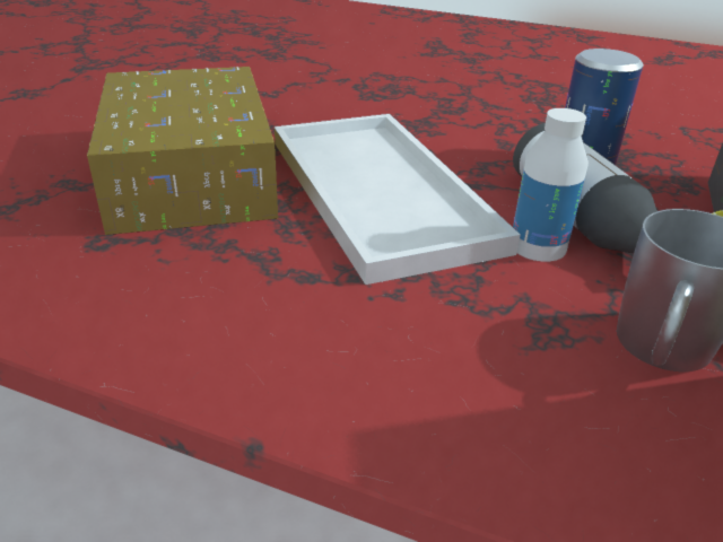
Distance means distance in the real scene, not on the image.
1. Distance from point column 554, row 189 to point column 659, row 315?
14 centimetres.
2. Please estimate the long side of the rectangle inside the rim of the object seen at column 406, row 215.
28 centimetres.
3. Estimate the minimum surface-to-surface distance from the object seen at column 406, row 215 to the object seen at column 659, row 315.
11 centimetres.
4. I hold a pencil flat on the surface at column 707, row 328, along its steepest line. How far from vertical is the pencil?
3°.
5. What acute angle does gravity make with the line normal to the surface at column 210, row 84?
0°.
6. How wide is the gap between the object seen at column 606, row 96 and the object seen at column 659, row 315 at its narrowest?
23 centimetres.
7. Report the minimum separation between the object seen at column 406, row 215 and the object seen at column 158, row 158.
2 centimetres.
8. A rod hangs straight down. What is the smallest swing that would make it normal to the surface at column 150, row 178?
90°.
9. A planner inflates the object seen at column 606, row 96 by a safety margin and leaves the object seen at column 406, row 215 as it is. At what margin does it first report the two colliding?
14 centimetres.
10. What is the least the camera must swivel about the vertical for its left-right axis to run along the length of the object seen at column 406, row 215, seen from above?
69°.
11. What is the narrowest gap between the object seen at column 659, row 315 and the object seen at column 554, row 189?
8 centimetres.
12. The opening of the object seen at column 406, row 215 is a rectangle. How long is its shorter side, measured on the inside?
13 centimetres.
